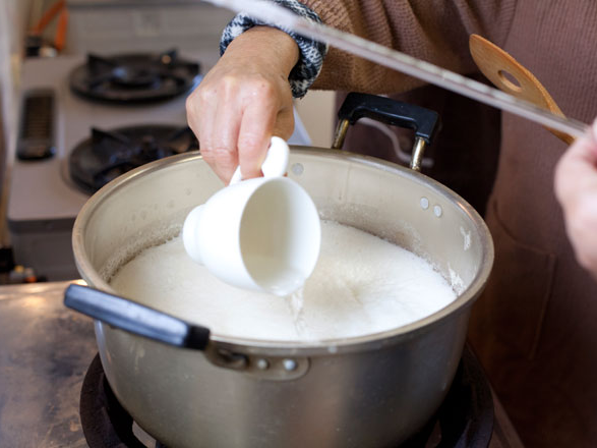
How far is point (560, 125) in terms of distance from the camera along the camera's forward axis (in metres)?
0.41

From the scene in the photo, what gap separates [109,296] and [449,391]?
344 mm

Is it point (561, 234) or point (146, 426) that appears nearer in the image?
point (146, 426)

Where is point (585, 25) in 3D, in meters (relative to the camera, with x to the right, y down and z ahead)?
(0.33, -0.23, 0.72)

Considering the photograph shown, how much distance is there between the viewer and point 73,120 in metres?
1.32

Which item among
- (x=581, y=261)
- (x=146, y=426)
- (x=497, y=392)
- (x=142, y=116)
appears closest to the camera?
(x=581, y=261)

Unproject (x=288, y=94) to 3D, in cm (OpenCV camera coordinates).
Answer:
(-1, -13, 60)

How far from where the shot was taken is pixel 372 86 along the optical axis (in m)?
0.81

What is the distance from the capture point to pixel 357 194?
2.38ft

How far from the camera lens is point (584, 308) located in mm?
801

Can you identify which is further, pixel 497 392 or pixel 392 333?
pixel 497 392

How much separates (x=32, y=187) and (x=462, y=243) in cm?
78

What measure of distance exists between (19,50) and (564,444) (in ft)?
6.27

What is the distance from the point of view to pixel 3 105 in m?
1.63

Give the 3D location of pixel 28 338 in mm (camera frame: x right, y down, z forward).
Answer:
(-317, 135, 737)

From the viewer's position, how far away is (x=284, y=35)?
0.64 m

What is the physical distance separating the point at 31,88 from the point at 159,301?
1046 mm

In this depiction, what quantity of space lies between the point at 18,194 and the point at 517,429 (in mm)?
891

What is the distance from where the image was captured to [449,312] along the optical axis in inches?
17.2

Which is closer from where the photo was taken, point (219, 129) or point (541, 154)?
point (219, 129)

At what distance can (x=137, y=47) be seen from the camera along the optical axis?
1899mm

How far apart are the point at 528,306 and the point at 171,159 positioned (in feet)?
1.81

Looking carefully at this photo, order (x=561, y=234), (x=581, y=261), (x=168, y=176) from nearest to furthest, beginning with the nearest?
(x=581, y=261) < (x=168, y=176) < (x=561, y=234)
